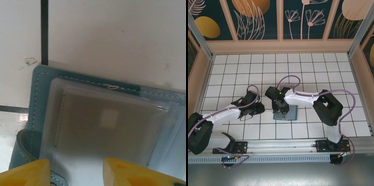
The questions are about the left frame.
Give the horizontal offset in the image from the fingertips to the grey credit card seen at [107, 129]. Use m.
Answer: 0.017 m right.
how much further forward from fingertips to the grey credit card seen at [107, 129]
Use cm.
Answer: Approx. 1.0 cm.
